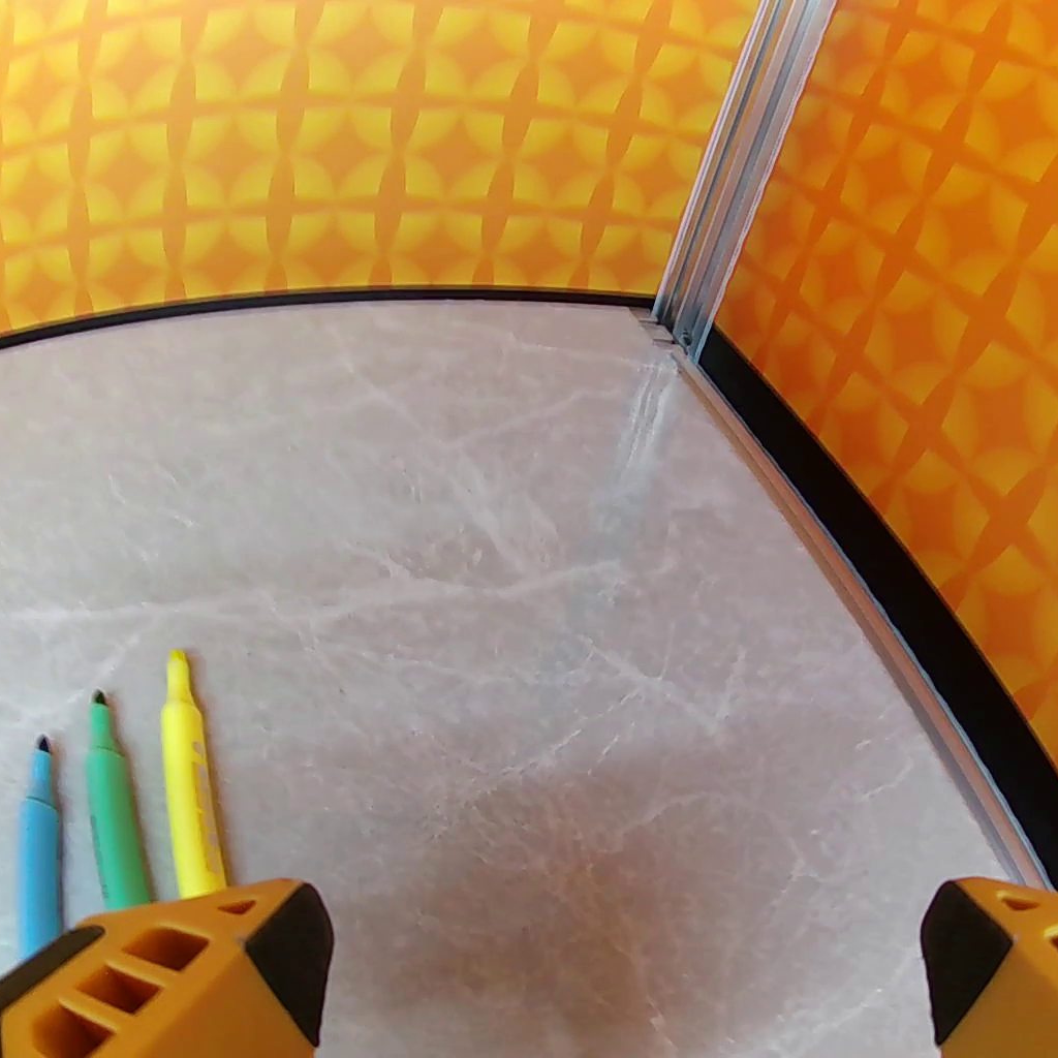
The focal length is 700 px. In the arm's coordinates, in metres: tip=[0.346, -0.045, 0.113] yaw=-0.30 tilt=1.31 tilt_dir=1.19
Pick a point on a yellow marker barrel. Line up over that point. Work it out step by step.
Yellow marker barrel: pixel (194, 797)
Spot straight below the gripper: (516, 1018)
Error right in the picture ≈ -0.100 m
Error up in the picture ≈ 0.043 m
Picture right, in the arm's axes = (cos(yaw), sin(yaw)) = (cos(-0.30), sin(-0.30)) = (0.955, -0.296)
Picture up, in the arm's axes = (-sin(yaw), cos(yaw)) = (0.296, 0.955)
Move = error right * picture right + error up * picture up = -0.100 * (0.955, -0.296) + 0.043 * (0.296, 0.955) = (-0.083, 0.071) m
Goal = tip + move = (0.346, -0.045) + (-0.083, 0.071) = (0.263, 0.026) m
Distance to move = sqrt((-0.083)^2 + 0.071^2) = 0.109 m
Lined up before moving (within 0.02 m)? 0.109 >= 0.02, so no
